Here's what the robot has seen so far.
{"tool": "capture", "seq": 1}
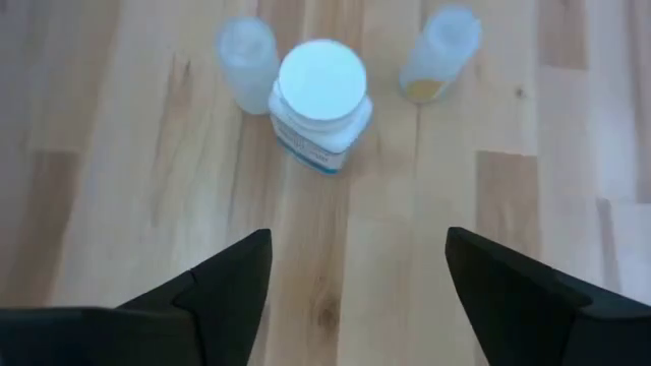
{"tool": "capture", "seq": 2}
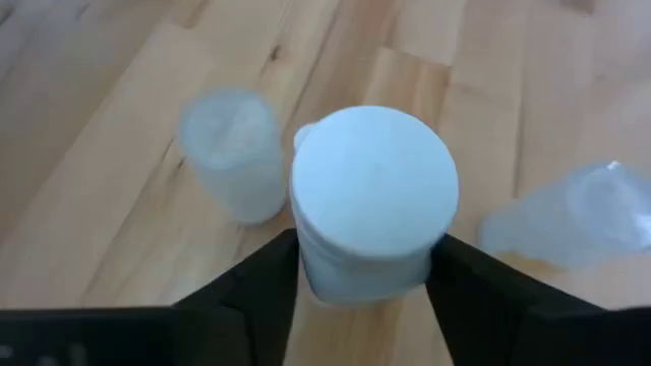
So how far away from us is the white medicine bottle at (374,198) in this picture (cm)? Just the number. 7.9
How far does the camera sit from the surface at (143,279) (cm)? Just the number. 14.1
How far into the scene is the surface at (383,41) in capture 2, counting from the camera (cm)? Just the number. 20.0
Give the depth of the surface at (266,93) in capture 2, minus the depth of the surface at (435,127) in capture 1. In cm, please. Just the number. -5.3
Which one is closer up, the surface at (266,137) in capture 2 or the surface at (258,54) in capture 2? surface at (266,137) in capture 2
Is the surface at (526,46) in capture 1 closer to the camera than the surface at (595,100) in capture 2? no
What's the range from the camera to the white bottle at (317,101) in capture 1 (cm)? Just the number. 14.1
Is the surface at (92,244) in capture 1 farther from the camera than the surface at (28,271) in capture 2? yes
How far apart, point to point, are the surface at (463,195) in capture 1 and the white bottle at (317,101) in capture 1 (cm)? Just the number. 13.5
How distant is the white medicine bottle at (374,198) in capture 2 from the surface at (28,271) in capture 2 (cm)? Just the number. 15.4
